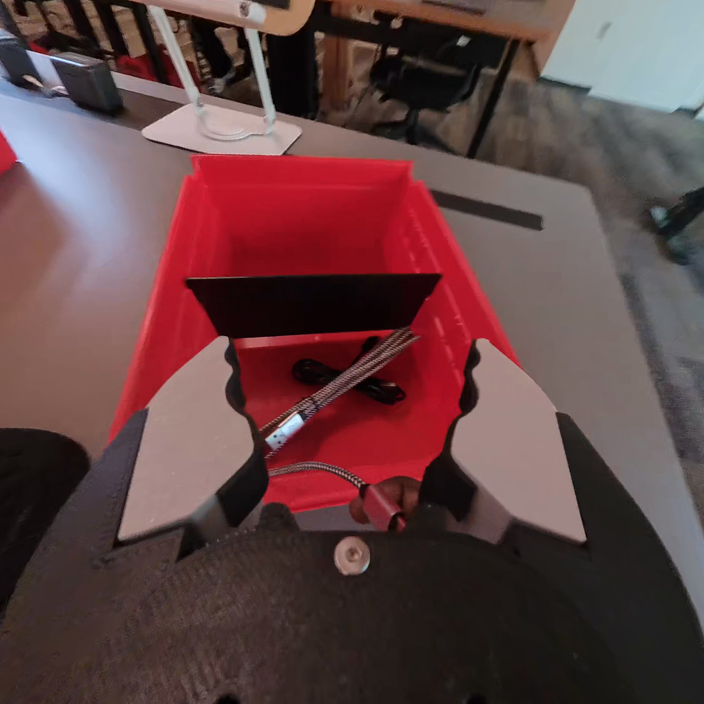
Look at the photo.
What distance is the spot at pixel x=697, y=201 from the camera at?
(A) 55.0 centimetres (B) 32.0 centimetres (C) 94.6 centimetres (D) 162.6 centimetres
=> D
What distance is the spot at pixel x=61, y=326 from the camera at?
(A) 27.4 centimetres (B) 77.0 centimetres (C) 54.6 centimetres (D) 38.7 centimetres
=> A
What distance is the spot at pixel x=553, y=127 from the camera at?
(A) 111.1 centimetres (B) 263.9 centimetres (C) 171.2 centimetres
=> B
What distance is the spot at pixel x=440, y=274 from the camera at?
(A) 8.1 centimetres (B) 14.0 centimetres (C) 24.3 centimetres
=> C
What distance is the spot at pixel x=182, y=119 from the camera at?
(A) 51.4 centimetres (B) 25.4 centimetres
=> A
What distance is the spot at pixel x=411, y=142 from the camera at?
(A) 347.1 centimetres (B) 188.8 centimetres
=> B
